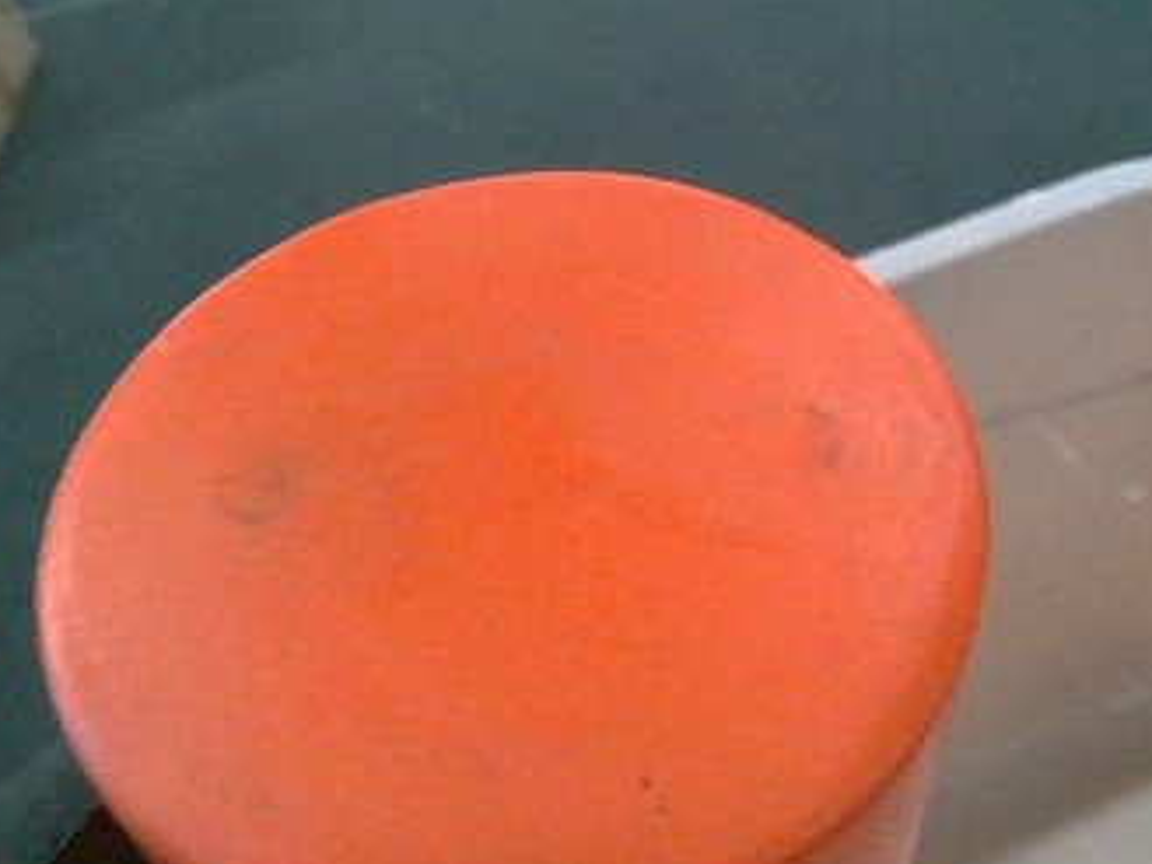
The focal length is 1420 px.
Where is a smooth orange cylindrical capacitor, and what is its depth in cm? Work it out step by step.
Position in the image: (523, 613)
Edge pixels: (47, 537), (924, 778)
Apparent span = √((924 − 47)² + (778 − 537)²) = 910 px
Actual span ≈ 4.3 cm
Distance from the camera = focal length × actual span / apparent span = 1420 × 4.3 / 910 = 6.7 cm
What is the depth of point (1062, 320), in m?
0.29
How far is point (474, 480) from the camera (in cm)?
6.5
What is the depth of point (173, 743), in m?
0.06
